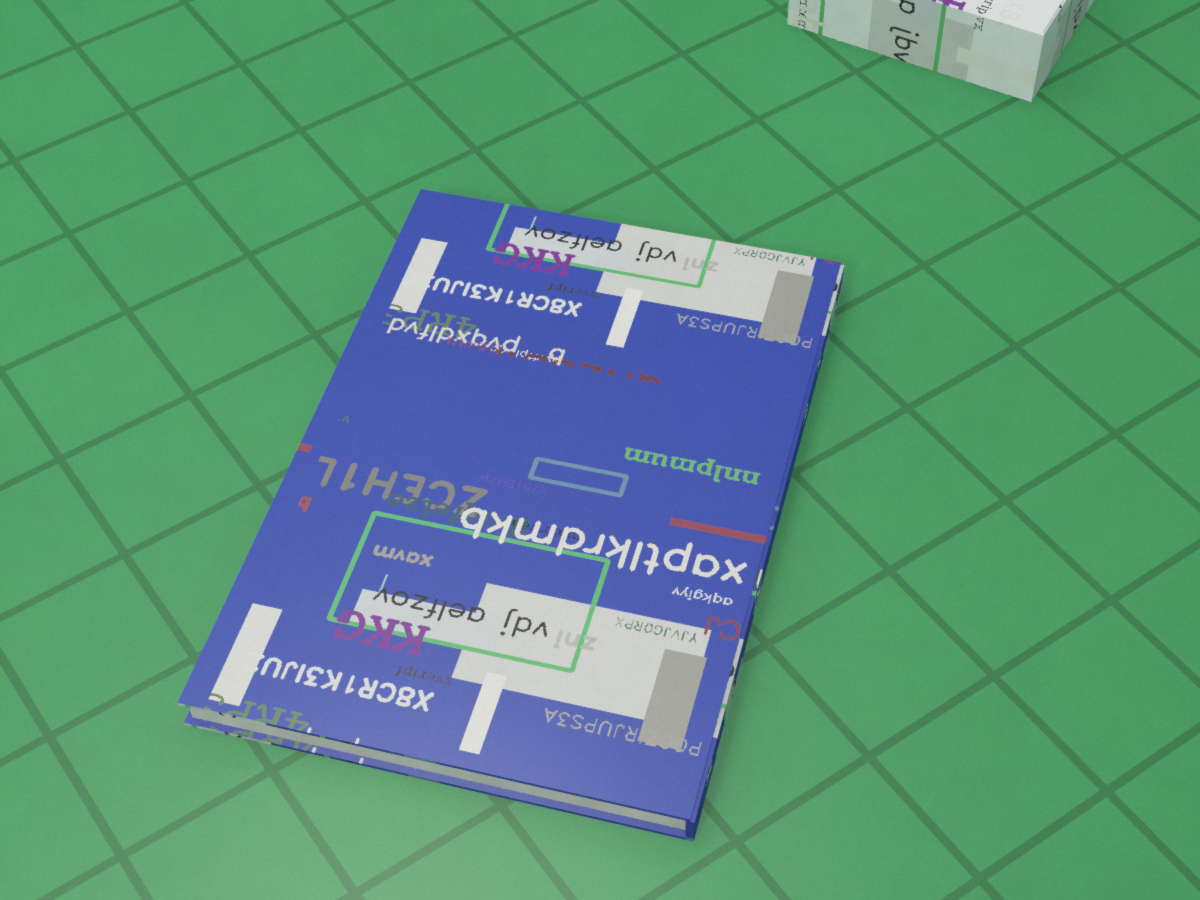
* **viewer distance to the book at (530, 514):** 52 centimetres
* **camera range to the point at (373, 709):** 49 centimetres
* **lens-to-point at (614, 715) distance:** 48 centimetres
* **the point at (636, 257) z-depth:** 58 centimetres
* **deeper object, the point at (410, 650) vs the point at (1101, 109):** The point at (1101, 109)
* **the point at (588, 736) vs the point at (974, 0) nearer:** The point at (588, 736)
